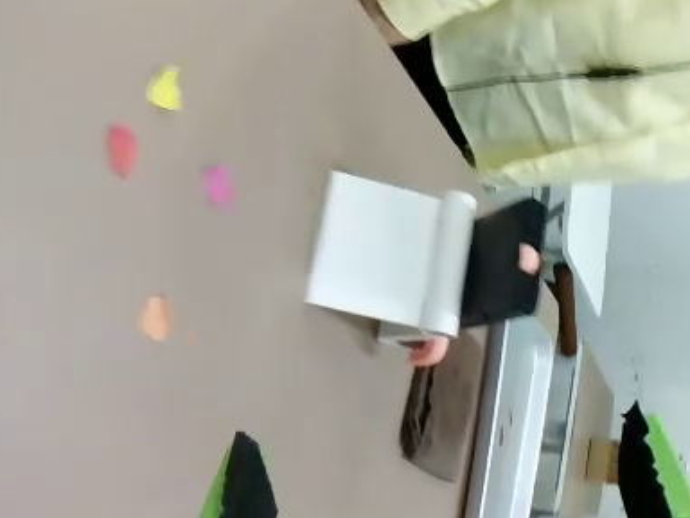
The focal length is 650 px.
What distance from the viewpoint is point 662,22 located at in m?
0.612

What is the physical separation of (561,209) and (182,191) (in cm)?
116.3

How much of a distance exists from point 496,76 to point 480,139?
0.302 feet

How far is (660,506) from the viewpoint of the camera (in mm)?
101

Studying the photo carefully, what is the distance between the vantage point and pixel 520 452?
1011mm

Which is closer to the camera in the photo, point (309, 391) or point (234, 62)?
point (234, 62)

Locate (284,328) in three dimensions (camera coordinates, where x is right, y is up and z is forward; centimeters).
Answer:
(-4.2, -4.7, 44.1)

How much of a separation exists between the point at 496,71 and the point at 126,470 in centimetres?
61.2

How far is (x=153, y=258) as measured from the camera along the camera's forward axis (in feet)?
1.107

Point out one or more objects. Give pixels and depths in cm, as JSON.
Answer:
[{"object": "scraps", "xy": [121, 150], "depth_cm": 31.5}, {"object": "cloth", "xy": [446, 407], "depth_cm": 67.9}, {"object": "roller", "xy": [446, 263], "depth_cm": 46.5}]

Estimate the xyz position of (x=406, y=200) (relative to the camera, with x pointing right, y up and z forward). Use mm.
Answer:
(46, 44, 486)

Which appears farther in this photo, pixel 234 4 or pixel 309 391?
pixel 309 391

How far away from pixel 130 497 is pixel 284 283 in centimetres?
17.9

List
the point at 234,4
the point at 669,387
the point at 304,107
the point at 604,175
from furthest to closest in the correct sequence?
the point at 669,387 > the point at 604,175 > the point at 304,107 > the point at 234,4

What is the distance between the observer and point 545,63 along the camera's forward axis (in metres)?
0.700

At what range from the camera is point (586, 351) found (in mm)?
2245

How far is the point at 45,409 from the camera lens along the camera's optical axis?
27.7cm

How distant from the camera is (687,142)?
695mm
